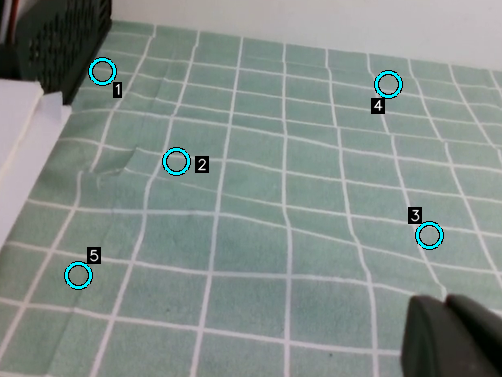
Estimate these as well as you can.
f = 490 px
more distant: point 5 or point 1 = Point 1
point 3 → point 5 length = 23.8 cm
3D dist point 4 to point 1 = 28.6 cm
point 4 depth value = 51.6 cm
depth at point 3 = 35.3 cm
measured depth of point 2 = 36.8 cm
